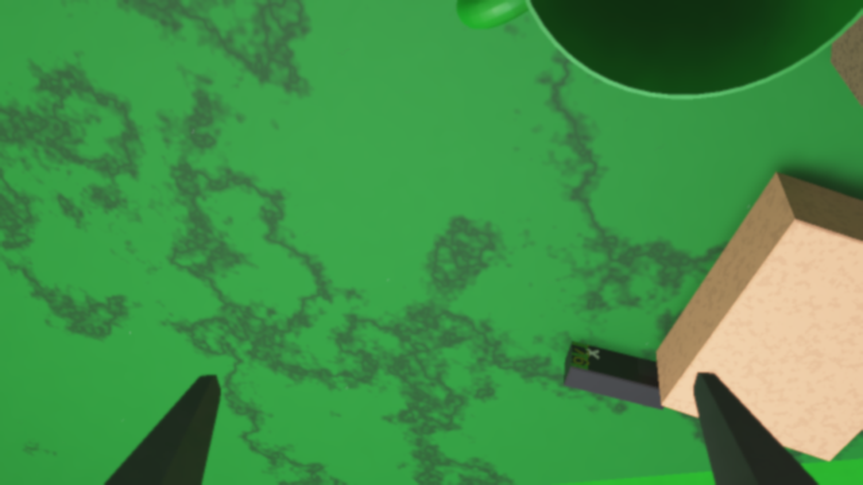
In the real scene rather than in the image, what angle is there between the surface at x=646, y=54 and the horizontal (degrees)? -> 89
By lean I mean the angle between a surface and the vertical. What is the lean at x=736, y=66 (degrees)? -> 0
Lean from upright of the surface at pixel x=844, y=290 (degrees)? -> 90
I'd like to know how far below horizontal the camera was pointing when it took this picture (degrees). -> 53
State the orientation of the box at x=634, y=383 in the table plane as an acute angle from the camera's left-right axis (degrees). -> 9
